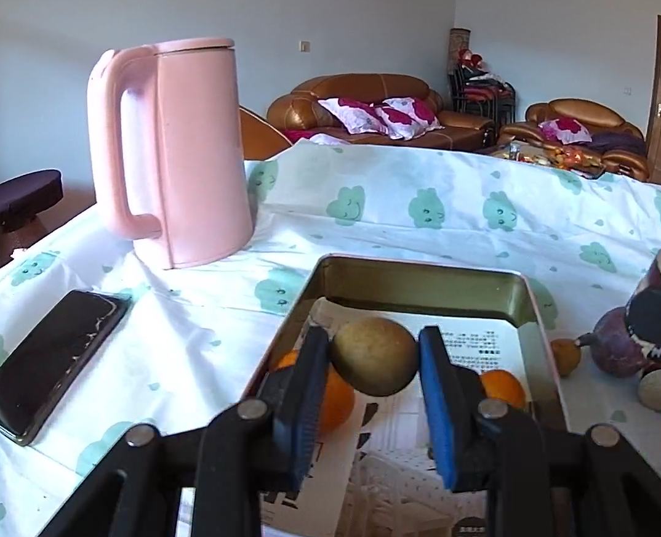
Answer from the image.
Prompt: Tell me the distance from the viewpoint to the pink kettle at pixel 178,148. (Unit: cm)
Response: The pink kettle at pixel 178,148 sits about 30.5 cm away.

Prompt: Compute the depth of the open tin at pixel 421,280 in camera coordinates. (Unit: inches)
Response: That's 10.5 in.

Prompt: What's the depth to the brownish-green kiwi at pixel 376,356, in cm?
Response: 10.9 cm or so.

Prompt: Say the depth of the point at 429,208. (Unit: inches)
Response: That's 17.2 in.

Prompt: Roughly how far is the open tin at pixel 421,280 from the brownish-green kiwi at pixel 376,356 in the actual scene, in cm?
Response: Just about 16.6 cm.

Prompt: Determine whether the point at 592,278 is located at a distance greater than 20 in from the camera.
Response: No

